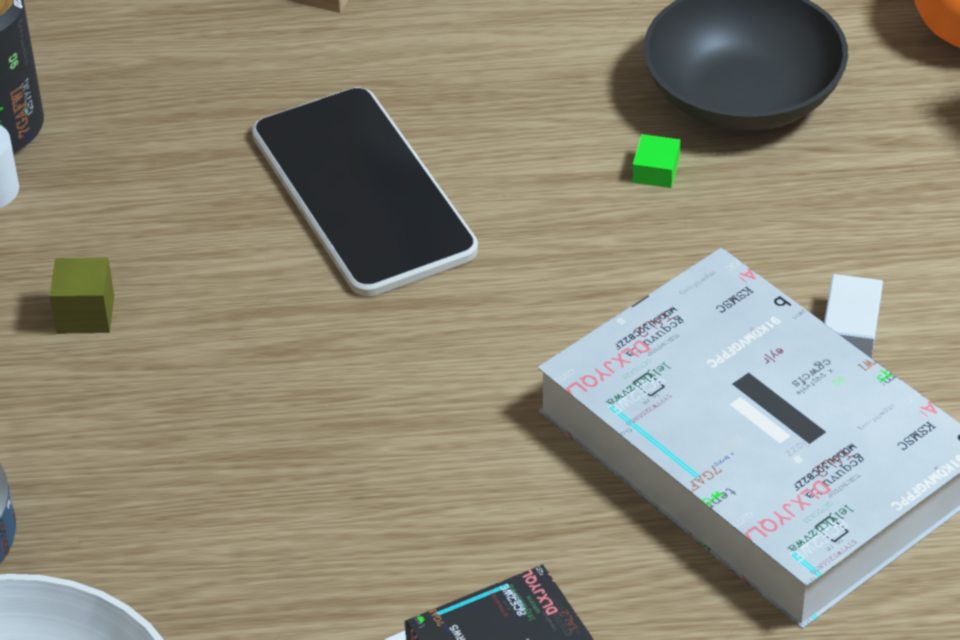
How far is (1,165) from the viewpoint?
59.37 inches

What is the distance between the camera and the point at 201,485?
138.2 cm

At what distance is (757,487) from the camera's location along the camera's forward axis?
4.366ft

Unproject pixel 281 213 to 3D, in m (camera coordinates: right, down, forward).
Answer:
(-0.107, -0.058, 1.518)

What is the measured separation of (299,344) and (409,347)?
5.7cm

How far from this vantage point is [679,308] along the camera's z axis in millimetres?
1415

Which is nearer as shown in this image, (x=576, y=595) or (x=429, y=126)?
(x=576, y=595)

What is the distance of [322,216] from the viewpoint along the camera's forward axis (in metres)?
1.503

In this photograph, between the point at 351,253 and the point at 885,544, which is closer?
the point at 885,544

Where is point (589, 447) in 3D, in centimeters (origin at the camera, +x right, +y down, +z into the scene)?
(5.4, 6.3, 139.2)

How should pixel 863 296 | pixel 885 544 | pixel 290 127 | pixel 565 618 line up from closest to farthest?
1. pixel 565 618
2. pixel 885 544
3. pixel 863 296
4. pixel 290 127

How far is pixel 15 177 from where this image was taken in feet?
5.010

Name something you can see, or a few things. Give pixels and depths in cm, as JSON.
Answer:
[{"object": "block", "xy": [82, 295], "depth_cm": 143.8}]

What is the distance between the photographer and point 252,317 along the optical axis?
1463 millimetres

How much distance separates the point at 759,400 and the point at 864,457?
61mm

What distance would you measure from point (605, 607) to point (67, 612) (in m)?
0.251

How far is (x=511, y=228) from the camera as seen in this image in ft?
4.939

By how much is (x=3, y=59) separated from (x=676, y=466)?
0.439 meters
